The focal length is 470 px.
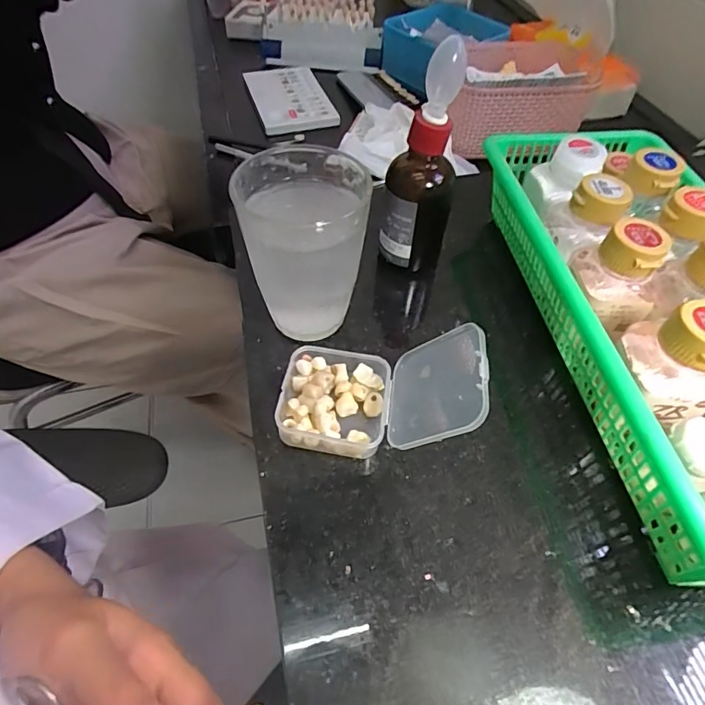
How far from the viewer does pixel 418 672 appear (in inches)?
7.29

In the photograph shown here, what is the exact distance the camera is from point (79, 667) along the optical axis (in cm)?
18.1

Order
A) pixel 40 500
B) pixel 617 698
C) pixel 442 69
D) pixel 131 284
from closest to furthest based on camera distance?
pixel 617 698, pixel 442 69, pixel 40 500, pixel 131 284

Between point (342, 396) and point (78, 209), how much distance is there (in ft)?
1.691

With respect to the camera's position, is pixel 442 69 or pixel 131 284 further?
pixel 131 284

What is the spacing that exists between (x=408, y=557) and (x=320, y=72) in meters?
0.676

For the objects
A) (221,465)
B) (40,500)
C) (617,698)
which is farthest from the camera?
(221,465)

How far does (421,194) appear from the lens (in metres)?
0.279

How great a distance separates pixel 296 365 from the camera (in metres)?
0.260

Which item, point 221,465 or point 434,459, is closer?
point 434,459

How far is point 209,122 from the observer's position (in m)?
0.636

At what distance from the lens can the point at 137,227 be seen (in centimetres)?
60.8

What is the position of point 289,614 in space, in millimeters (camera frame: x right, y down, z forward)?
(-26, 110, 195)

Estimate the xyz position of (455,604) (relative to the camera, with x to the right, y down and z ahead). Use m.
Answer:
(0.044, 0.108, 0.201)

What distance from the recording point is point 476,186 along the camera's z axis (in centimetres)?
42.8

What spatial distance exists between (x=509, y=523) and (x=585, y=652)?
55mm

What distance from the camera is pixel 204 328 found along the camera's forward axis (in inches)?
22.28

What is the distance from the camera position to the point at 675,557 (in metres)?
0.204

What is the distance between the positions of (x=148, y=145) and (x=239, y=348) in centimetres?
37.9

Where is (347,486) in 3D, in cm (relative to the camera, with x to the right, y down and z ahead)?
(-0.2, 6.6, 23.0)

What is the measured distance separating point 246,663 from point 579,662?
282 mm

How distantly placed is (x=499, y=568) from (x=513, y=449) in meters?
0.061

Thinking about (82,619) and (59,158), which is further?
(59,158)
